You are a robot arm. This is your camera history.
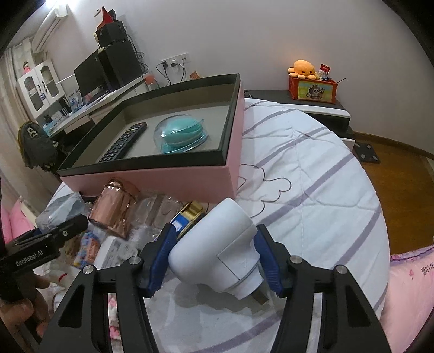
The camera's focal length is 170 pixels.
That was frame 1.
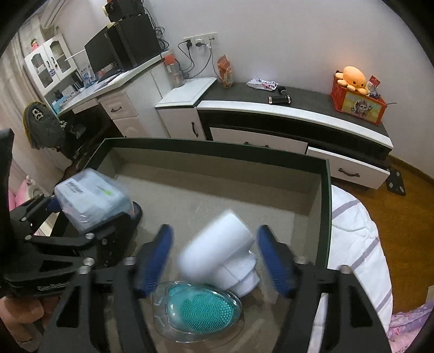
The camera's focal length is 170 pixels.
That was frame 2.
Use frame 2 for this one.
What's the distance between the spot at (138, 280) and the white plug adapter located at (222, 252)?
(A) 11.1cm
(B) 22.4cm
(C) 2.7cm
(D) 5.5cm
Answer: (D)
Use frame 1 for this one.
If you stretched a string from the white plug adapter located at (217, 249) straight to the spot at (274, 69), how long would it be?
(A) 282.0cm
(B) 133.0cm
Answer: (B)
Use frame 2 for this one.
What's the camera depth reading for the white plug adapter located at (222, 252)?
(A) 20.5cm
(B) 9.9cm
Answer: (B)
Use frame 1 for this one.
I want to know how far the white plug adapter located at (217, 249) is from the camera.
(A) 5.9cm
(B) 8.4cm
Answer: (B)
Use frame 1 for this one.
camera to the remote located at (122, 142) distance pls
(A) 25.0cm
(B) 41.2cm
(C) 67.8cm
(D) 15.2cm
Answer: (A)
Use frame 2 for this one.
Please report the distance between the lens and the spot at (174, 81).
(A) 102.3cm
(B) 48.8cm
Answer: (A)
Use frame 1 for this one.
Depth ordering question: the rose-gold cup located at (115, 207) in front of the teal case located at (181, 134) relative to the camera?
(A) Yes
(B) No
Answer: (A)
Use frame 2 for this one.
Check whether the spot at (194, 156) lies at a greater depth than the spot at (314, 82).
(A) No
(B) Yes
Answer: (A)
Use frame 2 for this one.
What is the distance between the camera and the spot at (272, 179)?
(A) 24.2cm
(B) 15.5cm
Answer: (B)
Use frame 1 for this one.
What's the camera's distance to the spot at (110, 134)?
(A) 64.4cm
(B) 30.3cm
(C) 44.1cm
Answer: (B)
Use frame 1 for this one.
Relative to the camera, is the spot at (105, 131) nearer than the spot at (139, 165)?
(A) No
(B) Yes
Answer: (A)
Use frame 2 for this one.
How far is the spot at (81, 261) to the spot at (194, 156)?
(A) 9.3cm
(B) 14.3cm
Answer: (B)
